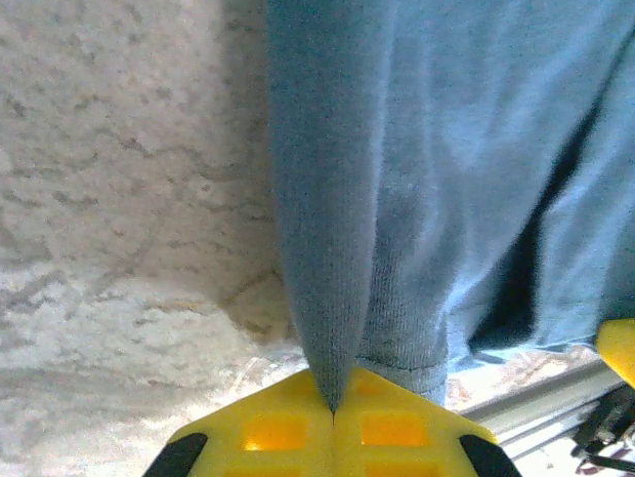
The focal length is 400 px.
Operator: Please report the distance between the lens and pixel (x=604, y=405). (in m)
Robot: 0.289 metres
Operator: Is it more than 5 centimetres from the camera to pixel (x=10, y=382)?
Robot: yes
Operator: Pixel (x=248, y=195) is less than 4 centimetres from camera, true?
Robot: no
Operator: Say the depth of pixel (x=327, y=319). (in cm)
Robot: 7.9 centimetres
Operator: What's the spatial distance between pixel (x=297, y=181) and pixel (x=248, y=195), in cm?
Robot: 1.0 centimetres
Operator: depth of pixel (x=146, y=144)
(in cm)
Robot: 6.1 centimetres
